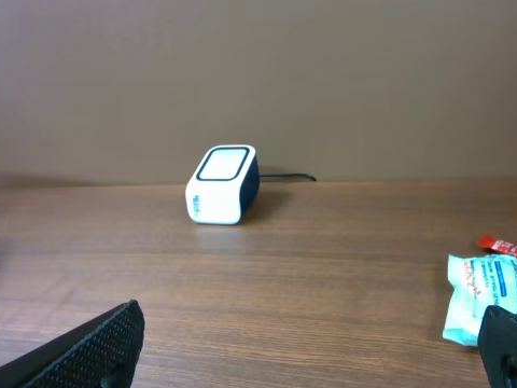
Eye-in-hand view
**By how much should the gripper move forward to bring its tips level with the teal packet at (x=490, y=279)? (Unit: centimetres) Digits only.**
20

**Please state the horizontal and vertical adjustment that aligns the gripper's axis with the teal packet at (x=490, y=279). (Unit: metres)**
0.17 to the right, 0.14 down

